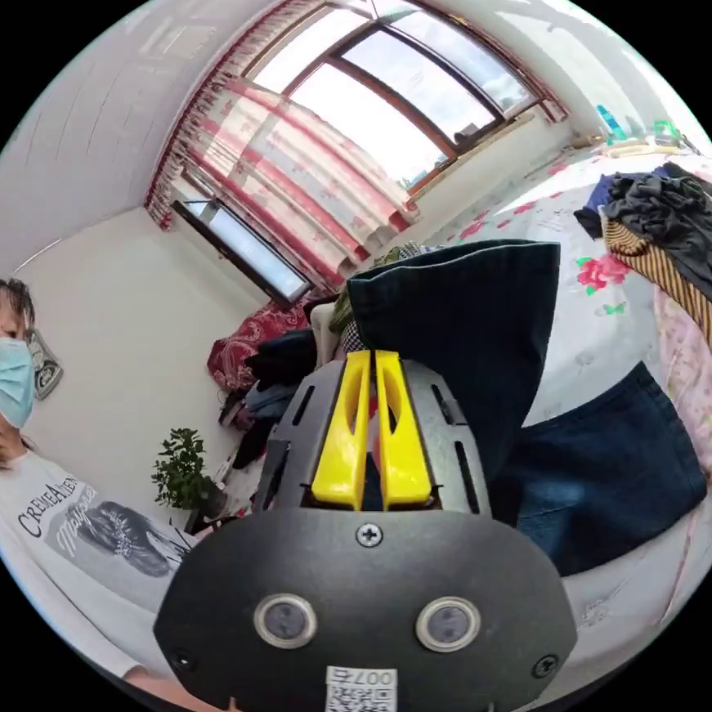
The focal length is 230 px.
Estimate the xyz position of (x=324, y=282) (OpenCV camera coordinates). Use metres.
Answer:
(-0.285, -0.650, 1.962)

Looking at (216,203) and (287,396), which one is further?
(216,203)

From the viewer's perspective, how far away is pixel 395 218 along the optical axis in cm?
155.2

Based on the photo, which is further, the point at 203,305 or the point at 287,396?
the point at 203,305

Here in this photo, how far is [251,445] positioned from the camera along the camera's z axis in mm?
1184

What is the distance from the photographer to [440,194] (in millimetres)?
1378

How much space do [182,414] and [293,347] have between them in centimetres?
122.4

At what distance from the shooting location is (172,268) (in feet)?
5.907

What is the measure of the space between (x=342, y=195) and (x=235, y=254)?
0.978 m

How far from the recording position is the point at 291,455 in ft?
0.225

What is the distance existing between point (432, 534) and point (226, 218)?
278.9cm

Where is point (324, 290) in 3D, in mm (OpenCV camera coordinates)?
(-292, -592, 2024)

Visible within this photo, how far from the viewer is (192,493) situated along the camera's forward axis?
2.576 ft

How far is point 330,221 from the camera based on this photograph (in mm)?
1676

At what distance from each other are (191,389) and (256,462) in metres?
0.893

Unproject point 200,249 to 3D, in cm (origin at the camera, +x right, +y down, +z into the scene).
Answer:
(-176.5, -119.7, 209.8)

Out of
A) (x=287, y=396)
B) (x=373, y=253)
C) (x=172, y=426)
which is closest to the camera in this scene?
(x=287, y=396)

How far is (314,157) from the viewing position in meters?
1.370

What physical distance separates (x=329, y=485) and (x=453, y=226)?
73.02 inches

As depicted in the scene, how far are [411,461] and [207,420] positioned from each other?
1.896 meters

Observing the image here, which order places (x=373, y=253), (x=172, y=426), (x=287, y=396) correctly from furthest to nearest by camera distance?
1. (x=373, y=253)
2. (x=172, y=426)
3. (x=287, y=396)

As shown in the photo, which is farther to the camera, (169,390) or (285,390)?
(169,390)

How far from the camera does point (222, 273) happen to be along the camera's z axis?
2216 mm
